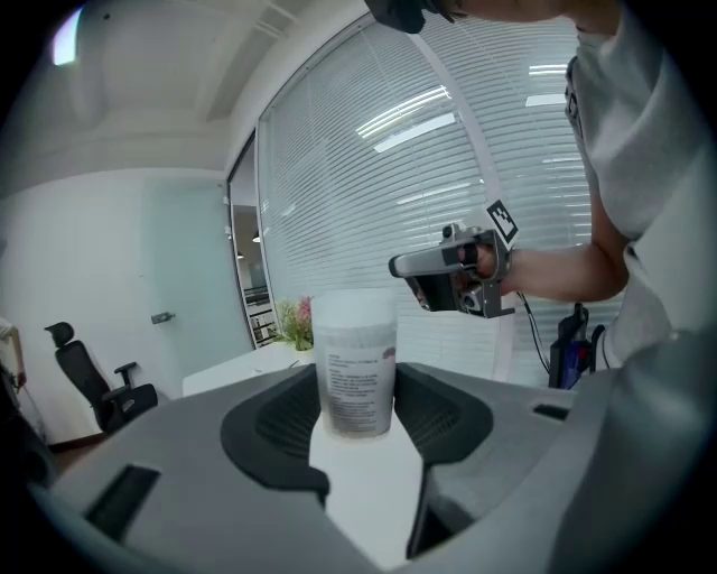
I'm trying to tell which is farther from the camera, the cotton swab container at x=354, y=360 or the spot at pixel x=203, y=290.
The spot at pixel x=203, y=290.

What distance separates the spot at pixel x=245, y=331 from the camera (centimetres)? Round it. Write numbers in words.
One hundred fifty-nine centimetres.

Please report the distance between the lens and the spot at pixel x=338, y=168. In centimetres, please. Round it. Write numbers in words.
Fifty-five centimetres.

